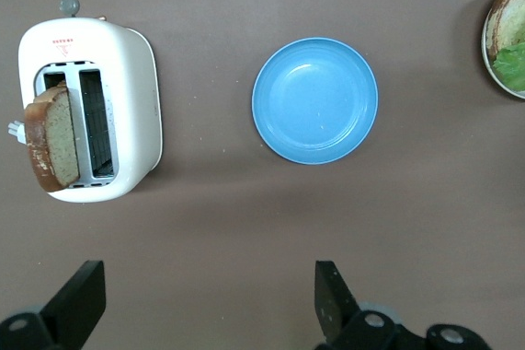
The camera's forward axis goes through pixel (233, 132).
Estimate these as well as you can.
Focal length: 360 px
In the camera frame (x right, y up, z backward), what are the coordinates of the toaster if the origin is placed at the point where the gripper's fingertips meet? Use mm.
-140, 147, -245

Relative to the camera, what is the 3D location of the top bread slice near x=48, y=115? Give three values in mm along the axes x right, y up, z backward.
-189, 18, -361

